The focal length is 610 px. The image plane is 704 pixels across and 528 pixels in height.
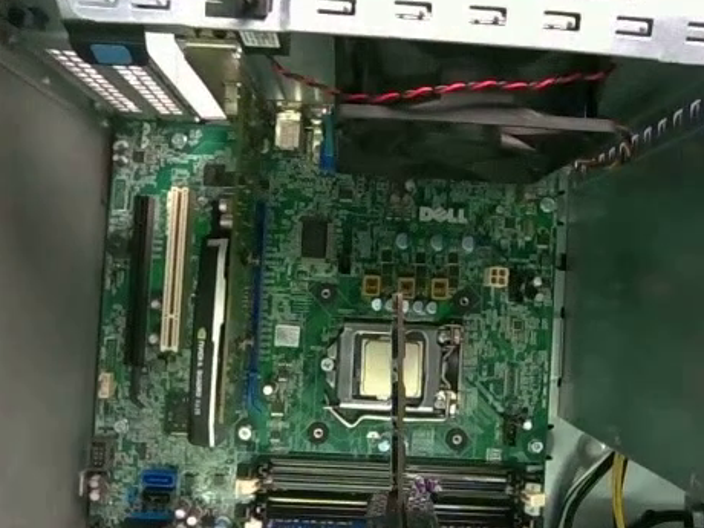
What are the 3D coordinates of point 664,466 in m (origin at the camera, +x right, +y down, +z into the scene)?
(0.117, 0.075, 0.221)

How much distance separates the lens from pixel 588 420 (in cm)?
29.5

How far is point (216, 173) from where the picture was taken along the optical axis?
330mm

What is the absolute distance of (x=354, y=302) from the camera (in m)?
0.33

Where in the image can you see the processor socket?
[383,368]

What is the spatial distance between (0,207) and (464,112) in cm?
17.8

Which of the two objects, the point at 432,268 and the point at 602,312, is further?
the point at 432,268

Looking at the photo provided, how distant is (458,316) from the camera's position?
329mm

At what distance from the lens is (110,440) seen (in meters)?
0.32

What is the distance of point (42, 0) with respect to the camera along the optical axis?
20.0cm

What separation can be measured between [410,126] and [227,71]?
8.7 cm

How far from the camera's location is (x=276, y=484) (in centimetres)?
32.1

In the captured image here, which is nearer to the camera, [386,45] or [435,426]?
[386,45]

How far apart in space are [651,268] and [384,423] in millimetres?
157

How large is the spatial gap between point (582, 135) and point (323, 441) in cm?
20.7

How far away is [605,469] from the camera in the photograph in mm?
315

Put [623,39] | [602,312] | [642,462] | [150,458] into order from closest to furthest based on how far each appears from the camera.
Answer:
[623,39] → [642,462] → [602,312] → [150,458]

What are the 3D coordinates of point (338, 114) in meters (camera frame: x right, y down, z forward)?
(-0.004, -0.047, 0.190)
